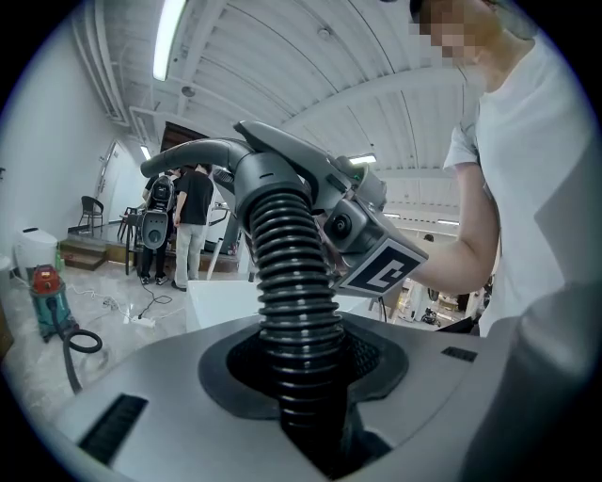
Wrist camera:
Operator: Camera distance of the spot at pixel column 212, row 290?
Robot: 0.8 metres
Operator: What depth would a depth sensor at the camera report for the spot at pixel column 204, row 313?
Robot: 0.6 metres
Operator: Please report the distance between the lens and the spot at pixel column 266, row 113.
Robot: 1.8 metres
Operator: From this vantage point, how far off is the spot at pixel column 198, row 216?
Robot: 1.6 metres
Operator: Please tell me the depth of the spot at pixel column 221, row 213 as seen from the camera.
Robot: 3.0 metres
Operator: Estimate how far from the lens the spot at pixel column 391, row 196 is.
Robot: 3.7 metres
